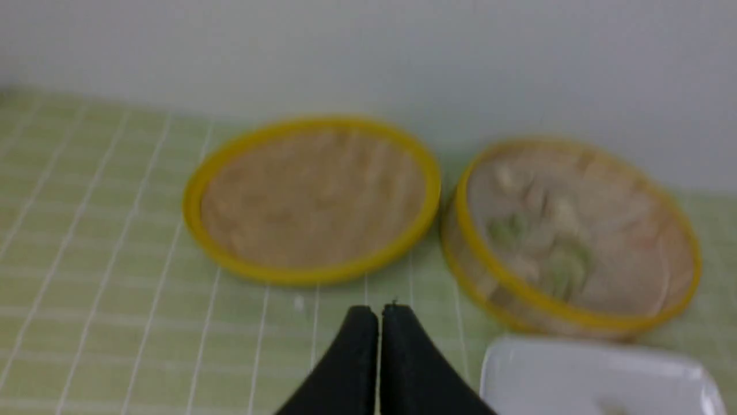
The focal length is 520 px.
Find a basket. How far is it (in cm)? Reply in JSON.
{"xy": [625, 272], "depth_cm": 54.6}
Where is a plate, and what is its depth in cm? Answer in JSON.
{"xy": [549, 376], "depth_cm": 47.7}
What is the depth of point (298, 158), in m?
0.585
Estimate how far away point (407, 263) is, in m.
0.535
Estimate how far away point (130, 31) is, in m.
0.536
